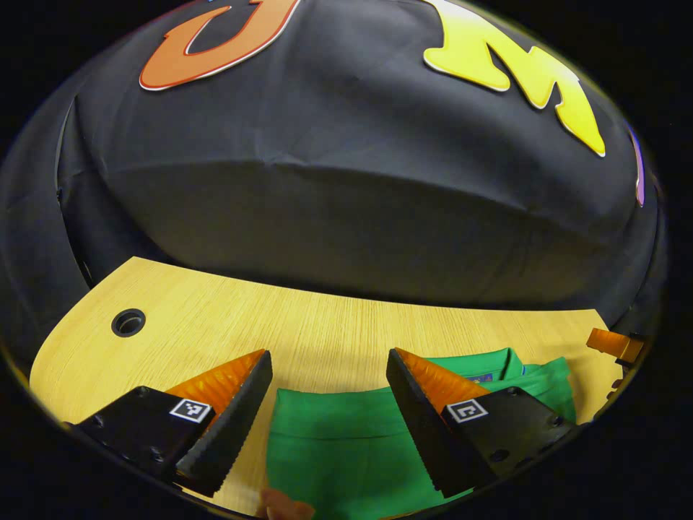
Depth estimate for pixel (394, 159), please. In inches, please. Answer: ~7.7 in
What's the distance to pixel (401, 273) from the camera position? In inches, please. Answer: ~10.8 in
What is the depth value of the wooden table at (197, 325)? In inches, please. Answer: ~8.0 in
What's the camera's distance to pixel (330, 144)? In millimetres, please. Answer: ~193 mm
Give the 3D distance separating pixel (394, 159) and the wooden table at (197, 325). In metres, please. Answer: ~0.280 m
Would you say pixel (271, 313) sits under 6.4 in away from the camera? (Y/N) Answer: N
